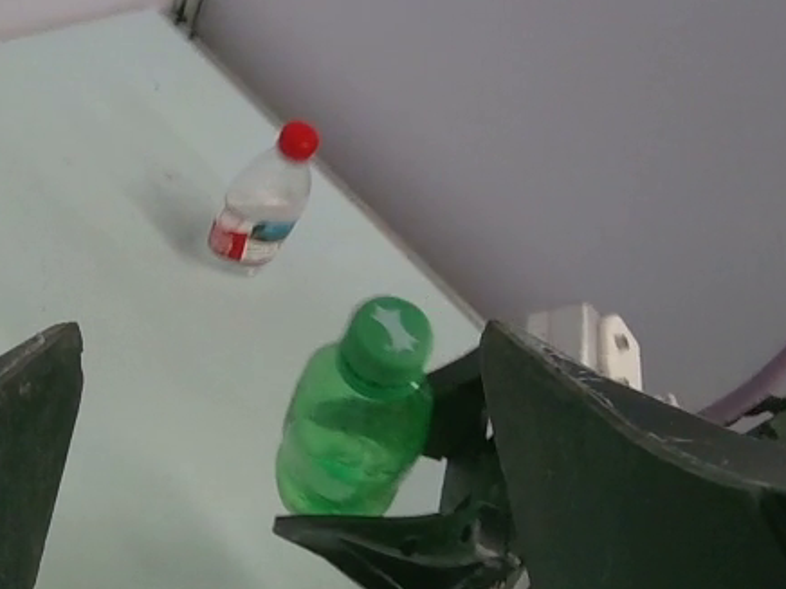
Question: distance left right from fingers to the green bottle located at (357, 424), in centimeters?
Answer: Right: 2.8 cm.

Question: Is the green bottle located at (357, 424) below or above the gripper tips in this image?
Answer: Below.

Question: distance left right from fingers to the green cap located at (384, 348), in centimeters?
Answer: Right: 3.4 cm.

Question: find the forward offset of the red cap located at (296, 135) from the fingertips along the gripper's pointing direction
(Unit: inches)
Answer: Approximately 14.0 in.

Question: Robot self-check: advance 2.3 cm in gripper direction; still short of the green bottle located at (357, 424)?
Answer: Yes.

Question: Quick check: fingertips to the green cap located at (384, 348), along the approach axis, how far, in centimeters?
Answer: Approximately 4.6 cm.

